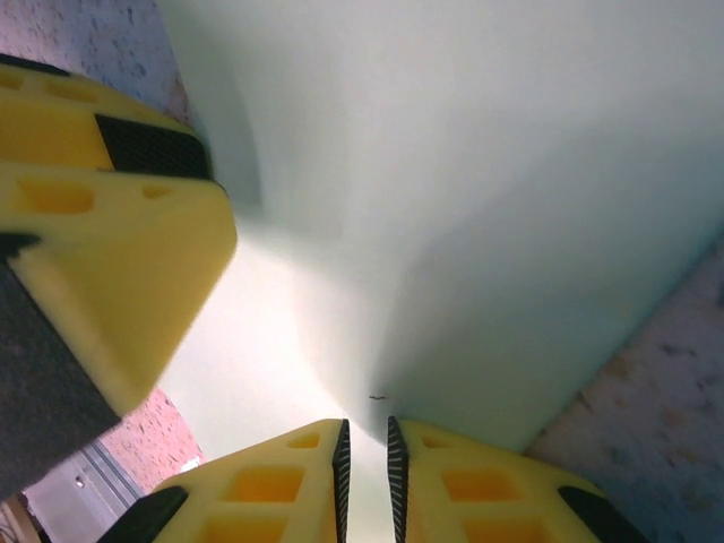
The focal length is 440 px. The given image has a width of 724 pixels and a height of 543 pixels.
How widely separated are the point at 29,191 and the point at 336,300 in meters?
0.054

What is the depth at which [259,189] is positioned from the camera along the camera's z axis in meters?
0.096

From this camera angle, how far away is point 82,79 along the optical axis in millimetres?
101

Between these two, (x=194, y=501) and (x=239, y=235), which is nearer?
(x=194, y=501)

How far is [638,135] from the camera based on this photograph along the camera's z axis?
4.9 cm

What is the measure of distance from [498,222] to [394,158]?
2.0 cm

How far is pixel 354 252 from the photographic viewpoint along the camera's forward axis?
8.3 centimetres

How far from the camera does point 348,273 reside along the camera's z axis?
0.283 feet

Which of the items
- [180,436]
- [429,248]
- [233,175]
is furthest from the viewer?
[180,436]

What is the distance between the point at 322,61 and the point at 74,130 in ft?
0.180

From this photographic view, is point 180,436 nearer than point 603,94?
No

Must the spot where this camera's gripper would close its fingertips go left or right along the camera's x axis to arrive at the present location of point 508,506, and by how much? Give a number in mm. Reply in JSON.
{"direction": "right", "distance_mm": 18}

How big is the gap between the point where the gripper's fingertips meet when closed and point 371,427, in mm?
5

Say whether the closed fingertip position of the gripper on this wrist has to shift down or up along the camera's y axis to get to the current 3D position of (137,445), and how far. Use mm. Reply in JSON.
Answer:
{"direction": "down", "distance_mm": 53}

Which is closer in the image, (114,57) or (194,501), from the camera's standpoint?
(194,501)

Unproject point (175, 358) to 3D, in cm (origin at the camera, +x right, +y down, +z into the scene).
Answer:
(-6.6, 2.9, 15.4)

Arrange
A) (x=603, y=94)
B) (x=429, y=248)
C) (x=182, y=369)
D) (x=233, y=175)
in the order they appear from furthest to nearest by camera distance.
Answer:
(x=182, y=369) > (x=233, y=175) > (x=429, y=248) > (x=603, y=94)

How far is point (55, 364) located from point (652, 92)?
0.266 ft

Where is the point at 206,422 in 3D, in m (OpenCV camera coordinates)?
(-0.056, 0.052, 0.156)

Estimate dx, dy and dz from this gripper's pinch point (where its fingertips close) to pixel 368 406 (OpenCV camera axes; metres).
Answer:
(0.000, -0.006, 0.003)

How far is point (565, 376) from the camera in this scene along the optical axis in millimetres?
65

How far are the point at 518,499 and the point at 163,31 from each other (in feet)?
0.380

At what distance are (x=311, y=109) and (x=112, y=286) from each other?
44mm

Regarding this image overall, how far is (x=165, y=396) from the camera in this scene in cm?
17.5

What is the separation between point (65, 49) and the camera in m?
0.132

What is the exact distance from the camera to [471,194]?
0.064m

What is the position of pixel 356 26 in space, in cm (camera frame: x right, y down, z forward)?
(-0.1, -3.8, 6.7)
